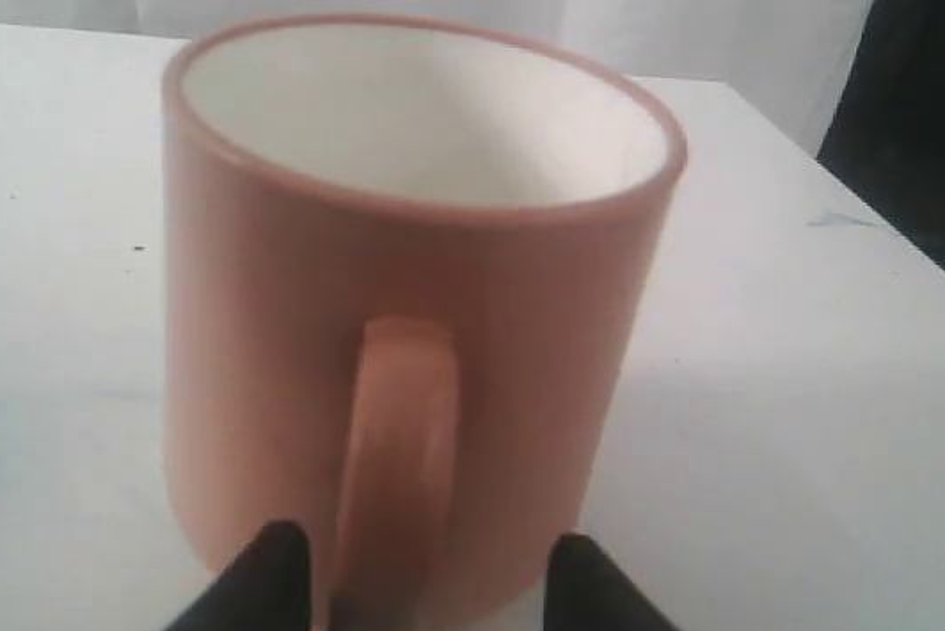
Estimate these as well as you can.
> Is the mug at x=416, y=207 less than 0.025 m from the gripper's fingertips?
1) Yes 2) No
2) No
